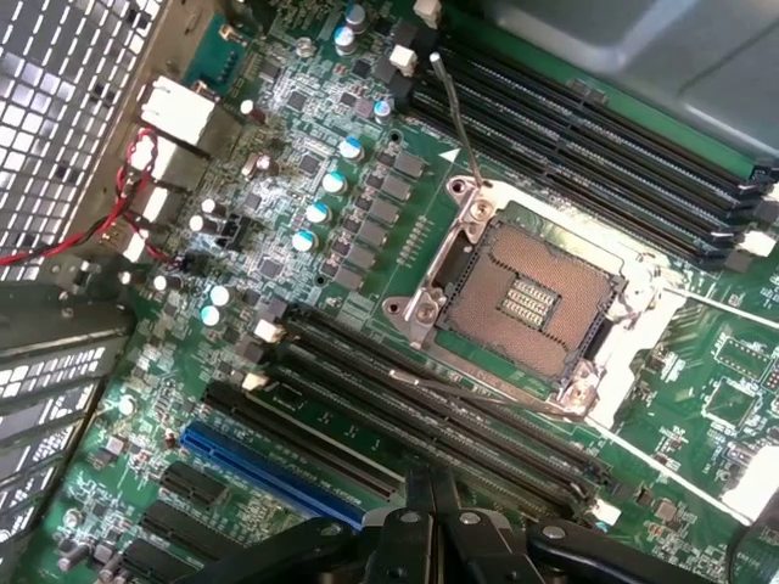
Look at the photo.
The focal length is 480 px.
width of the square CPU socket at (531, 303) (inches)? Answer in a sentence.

Edge to edge, the square CPU socket at (531, 303) spans 2.3 inches.

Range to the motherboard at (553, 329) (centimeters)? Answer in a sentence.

The motherboard at (553, 329) appears at a camera distance of 19.6 centimeters.

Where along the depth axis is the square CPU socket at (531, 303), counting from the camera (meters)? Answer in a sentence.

The distance between the lens and the square CPU socket at (531, 303) is 0.197 meters.

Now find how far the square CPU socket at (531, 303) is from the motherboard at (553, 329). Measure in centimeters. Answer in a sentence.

Measured point to point, the motherboard at (553, 329) and the square CPU socket at (531, 303) are 1.4 centimeters apart.

